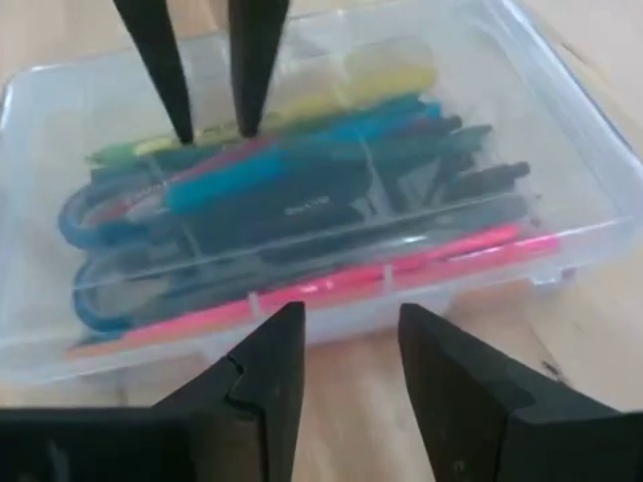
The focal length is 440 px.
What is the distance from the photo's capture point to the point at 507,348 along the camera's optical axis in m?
0.160

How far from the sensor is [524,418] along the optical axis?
0.056 m

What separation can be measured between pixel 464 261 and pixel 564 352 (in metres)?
0.051

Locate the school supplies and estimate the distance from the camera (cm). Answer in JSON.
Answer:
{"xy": [283, 213], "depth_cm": 17.1}

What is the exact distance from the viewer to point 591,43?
0.242 meters

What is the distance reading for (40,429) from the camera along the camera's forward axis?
35mm

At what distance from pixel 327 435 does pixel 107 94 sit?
0.211m

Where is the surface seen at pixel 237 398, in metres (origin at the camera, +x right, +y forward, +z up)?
(-0.012, 0.060, -0.022)

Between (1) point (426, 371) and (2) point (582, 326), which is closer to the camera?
(1) point (426, 371)

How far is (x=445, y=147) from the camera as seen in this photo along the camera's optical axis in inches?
7.30

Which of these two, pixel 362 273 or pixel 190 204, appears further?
pixel 190 204

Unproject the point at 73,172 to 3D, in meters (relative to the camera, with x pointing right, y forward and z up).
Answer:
(-0.123, 0.212, 0.034)

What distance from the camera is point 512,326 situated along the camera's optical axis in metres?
0.164

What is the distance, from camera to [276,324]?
90 mm

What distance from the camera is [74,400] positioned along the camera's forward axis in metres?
0.157

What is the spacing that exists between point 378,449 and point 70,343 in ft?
0.385

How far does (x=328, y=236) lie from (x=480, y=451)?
0.352ft

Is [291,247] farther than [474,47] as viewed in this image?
No
